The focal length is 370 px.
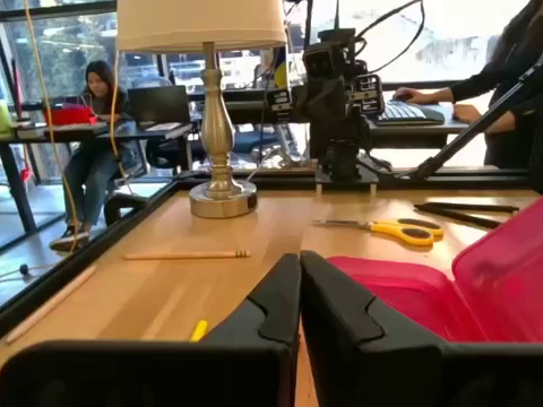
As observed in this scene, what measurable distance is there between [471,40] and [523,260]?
11.036 feet

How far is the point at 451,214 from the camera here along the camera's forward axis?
597mm

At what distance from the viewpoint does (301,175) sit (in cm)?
80.7

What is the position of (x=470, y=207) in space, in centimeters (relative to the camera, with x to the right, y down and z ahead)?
(33.7, 0.7, 62.6)

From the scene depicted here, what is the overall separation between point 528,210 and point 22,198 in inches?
142.32

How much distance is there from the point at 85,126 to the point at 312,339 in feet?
9.071

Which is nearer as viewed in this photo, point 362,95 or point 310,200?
point 362,95

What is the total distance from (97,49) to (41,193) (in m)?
1.870

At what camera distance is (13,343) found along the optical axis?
35.1cm

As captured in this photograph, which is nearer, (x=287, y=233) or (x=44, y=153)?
(x=287, y=233)

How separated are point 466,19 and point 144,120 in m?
2.749

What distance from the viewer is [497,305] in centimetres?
33.5

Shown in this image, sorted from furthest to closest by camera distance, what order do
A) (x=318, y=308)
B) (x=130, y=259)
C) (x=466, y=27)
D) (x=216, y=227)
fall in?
(x=466, y=27) > (x=216, y=227) > (x=130, y=259) > (x=318, y=308)

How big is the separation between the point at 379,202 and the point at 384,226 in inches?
4.67

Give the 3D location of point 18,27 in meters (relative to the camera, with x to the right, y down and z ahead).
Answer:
(-2.493, -1.734, 3.542)

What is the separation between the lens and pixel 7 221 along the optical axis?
3.539 m

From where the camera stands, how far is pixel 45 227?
11.023 ft

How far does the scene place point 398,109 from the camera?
1.243m

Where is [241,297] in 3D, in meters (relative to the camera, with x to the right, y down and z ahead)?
(-0.034, 0.107, 0.413)

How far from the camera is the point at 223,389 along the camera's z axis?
35 millimetres

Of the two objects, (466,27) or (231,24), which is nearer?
(231,24)

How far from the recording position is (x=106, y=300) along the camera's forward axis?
1.377 feet

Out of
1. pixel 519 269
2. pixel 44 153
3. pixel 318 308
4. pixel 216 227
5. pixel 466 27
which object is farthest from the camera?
pixel 44 153
